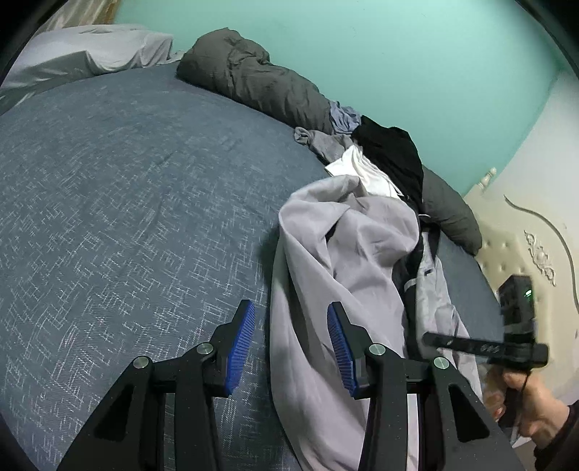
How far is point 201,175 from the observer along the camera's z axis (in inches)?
11.97

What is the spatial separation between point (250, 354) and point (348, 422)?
109mm

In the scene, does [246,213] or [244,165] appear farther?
[244,165]

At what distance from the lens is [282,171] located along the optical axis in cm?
45.4

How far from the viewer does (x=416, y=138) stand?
41.59 inches

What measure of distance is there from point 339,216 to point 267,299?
148 millimetres

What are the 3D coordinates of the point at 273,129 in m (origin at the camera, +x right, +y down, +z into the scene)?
(-0.053, -0.360, 0.620)

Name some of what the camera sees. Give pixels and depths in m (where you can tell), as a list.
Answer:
- teal wall [398,54]
- grey duvet [253,83]: 0.603 m

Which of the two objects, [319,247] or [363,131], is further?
[363,131]

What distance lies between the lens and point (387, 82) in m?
0.862

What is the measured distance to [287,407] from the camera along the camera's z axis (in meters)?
0.149

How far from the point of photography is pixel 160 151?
0.946ft

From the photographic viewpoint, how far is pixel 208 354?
0.072 m

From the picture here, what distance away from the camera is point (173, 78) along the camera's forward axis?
1.816 feet

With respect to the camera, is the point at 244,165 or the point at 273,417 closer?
the point at 273,417

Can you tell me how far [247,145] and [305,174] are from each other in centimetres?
15.3

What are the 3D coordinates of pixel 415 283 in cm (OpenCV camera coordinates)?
(22.5, 6.7, 35.1)
